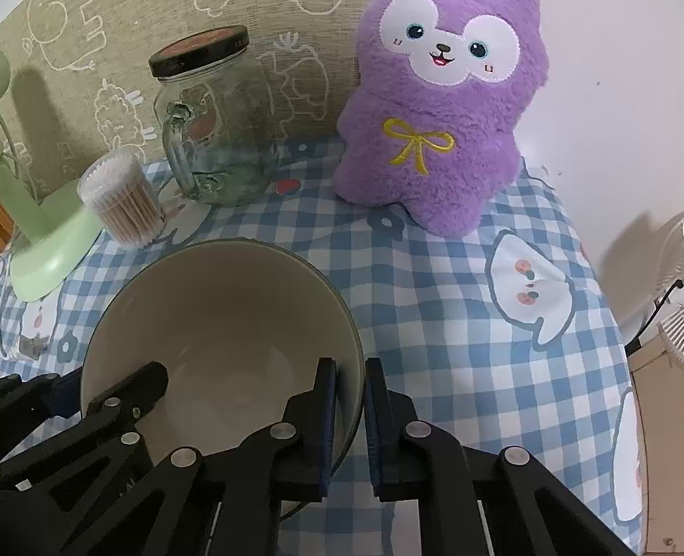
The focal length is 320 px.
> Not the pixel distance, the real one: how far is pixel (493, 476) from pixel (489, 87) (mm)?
193 mm
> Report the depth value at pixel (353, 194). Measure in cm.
23.6 cm
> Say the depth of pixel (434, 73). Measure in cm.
15.4 cm
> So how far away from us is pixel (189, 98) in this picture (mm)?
164 mm
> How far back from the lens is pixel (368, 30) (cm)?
16.7 cm
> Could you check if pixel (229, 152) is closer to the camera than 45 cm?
yes
